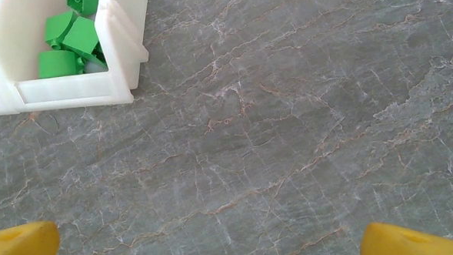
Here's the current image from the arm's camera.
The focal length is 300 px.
Operator: how far sideways is the green lego located at (58, 25) from the tool tip
Use cm.
Robot: Left 15.0 centimetres.
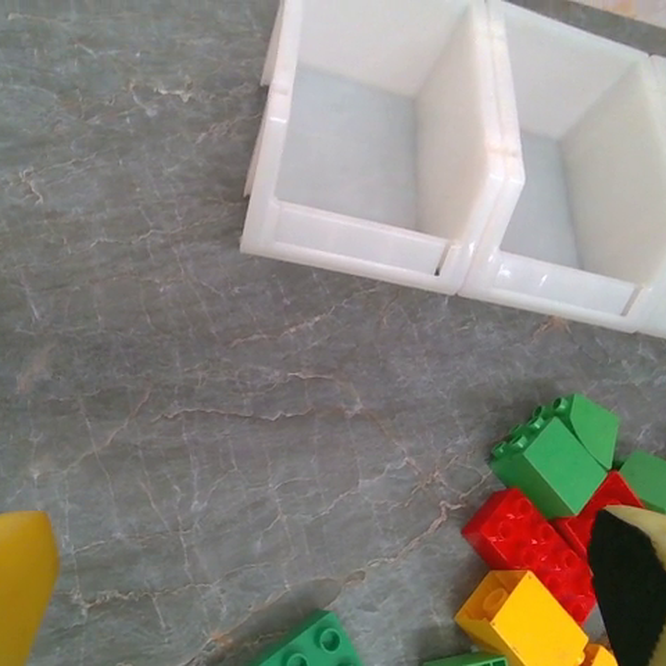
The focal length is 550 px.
Operator: how far sideways is the green brick located at (658, 479) from the tool tip
Use cm.
Robot: Right 18.0 centimetres.
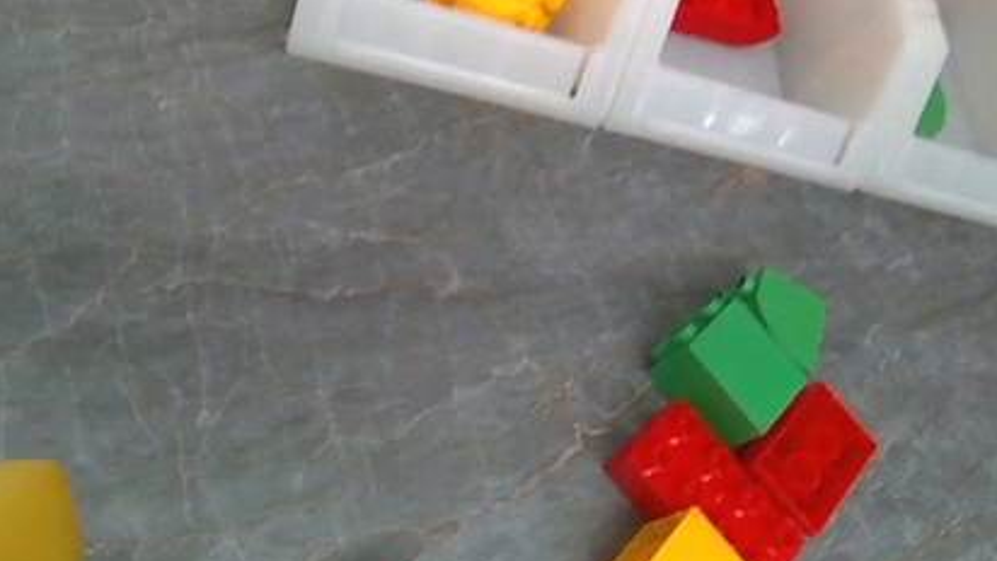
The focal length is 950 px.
Operator: how far sideways is the red plastic brick located at (816, 450) from the tool tip
Use cm.
Robot: Right 10.0 centimetres.
